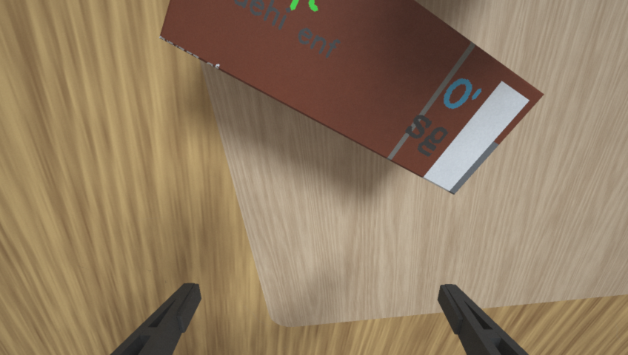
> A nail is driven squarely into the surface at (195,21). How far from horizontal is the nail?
90°
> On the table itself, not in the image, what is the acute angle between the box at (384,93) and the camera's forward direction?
58°
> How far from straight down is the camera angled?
28°
